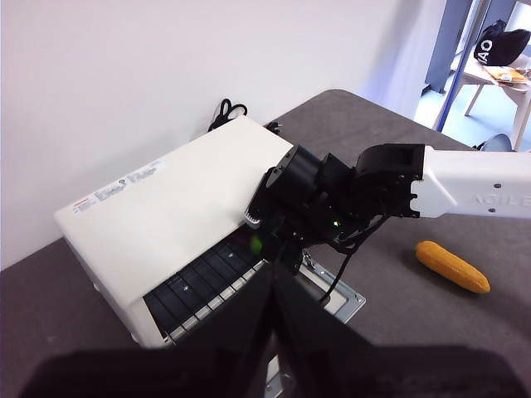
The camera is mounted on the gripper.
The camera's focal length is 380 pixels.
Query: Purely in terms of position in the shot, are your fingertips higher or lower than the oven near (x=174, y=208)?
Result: lower
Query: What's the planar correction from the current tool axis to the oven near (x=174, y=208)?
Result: 142 mm left, then 132 mm down
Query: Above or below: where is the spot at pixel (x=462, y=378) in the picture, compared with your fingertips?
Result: below
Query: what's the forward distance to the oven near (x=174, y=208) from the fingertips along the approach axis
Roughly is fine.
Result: about 400 mm
